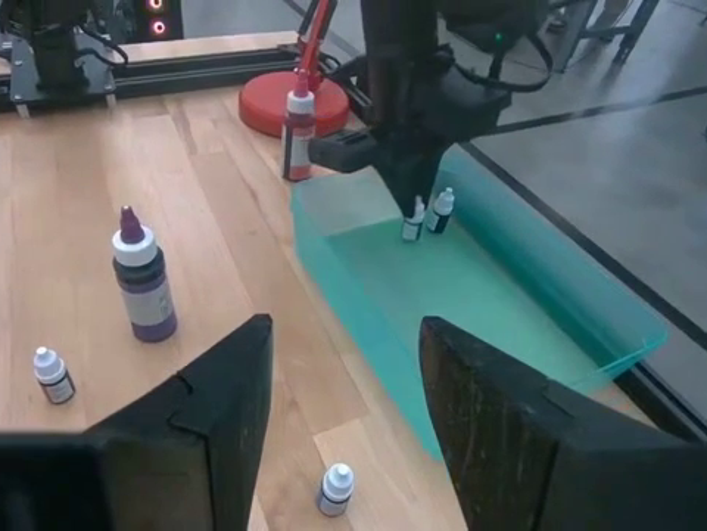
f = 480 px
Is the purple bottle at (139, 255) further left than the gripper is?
Yep
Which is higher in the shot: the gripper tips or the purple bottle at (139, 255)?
The purple bottle at (139, 255)
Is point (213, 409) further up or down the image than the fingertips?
Down
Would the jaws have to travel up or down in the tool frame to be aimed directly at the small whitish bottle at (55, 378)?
Down
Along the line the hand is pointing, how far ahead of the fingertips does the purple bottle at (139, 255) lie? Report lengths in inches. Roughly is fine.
8 inches
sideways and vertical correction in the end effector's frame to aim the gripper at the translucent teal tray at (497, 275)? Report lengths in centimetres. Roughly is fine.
Right 17 centimetres, then down 11 centimetres
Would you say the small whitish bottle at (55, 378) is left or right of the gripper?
Left
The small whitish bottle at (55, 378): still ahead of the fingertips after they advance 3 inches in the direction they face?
Yep
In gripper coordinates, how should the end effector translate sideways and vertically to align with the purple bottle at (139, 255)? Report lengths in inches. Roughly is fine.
Left 5 inches, then down 2 inches
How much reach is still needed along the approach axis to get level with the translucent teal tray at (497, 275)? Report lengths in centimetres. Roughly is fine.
32 centimetres
